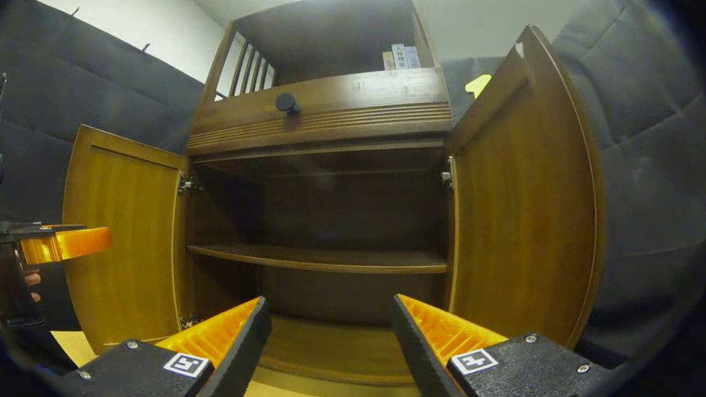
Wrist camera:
Tell me how far into the scene pixel x=201, y=251 sits, measured from the camera. No need to be exact. Spell it out.
Four hundred ninety millimetres.
pixel x=152, y=331 vs pixel x=287, y=341, which is further away
Pixel x=287, y=341.
Depth of pixel x=265, y=209 minus depth of pixel x=535, y=86? No need to be exact. Spell it out.
Six hundred fifty millimetres.
